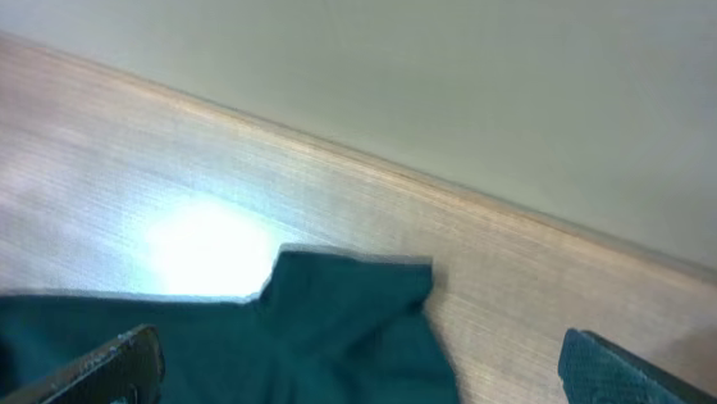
Q1. What's the difference between how far the surface at (46, 231) is and how far the surface at (263, 402) is from the camera? Answer in cm. A rough figure will do.
A1. 10

Q2. Is the surface at (579, 151) at a shallower depth than the surface at (97, 393)?
A2. nope

Q3. Range to the surface at (620, 59)? Answer in cm. A rough figure will do.
A3. 18

Q4. How far is the surface at (105, 86) from me, looking through this camera? Answer in cm. A rough figure will do.
A4. 52

